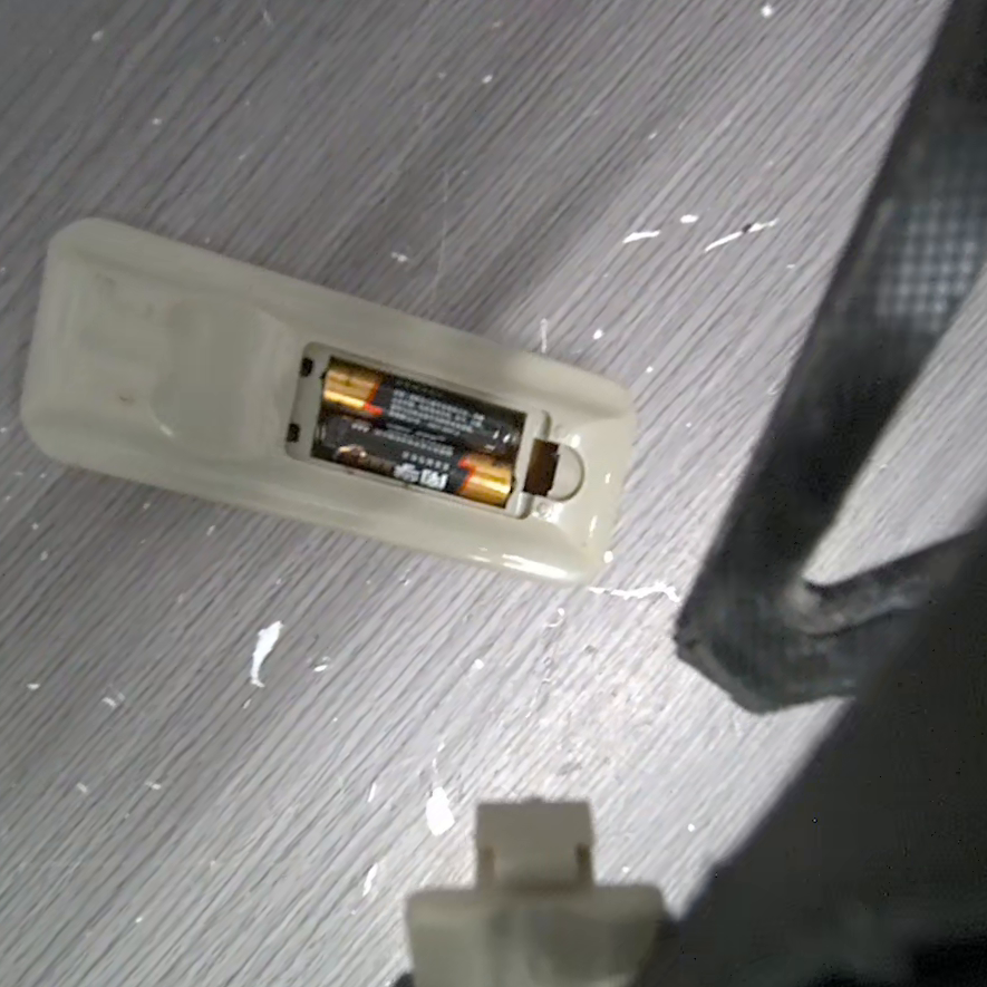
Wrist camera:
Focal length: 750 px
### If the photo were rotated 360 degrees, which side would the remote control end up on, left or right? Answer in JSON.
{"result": "left"}

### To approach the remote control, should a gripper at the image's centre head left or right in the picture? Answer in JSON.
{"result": "left"}

